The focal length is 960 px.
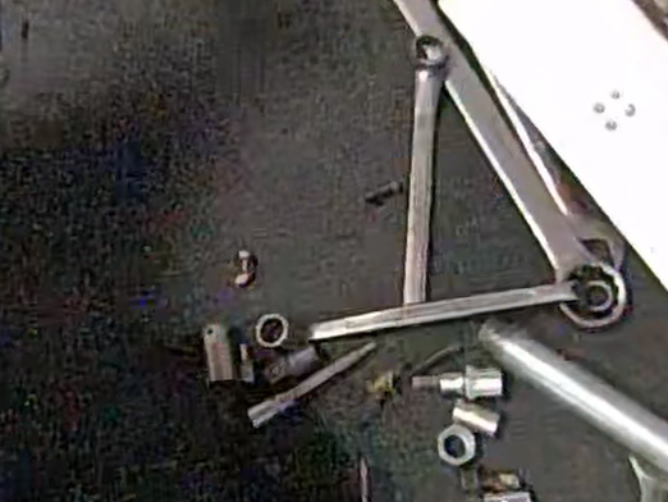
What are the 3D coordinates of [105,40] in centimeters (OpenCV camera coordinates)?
(-16.9, -15.6, 70.0)

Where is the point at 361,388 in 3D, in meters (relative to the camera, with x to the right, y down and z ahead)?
(0.017, 0.086, 0.605)

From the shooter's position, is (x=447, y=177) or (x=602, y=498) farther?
(x=447, y=177)

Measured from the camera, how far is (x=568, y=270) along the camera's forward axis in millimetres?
624

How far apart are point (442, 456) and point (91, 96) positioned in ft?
1.137

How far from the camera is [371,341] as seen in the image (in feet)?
2.031

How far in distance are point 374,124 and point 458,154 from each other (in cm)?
6.3

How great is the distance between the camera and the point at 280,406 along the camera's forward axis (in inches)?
23.51

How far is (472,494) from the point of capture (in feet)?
1.931

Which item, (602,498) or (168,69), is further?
(168,69)

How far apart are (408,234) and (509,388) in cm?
12.5

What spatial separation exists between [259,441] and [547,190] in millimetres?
258

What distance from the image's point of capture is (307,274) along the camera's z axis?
0.640 meters

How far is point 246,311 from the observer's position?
0.617m

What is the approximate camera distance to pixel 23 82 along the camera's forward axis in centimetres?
68.2

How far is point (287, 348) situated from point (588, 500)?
0.672 feet

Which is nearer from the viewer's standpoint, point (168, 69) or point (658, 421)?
point (658, 421)

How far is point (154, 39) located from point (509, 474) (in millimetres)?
396

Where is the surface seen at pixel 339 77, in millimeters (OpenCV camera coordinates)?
(4, -125, 684)

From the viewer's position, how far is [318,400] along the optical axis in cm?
60.1

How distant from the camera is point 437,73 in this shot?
0.675 m
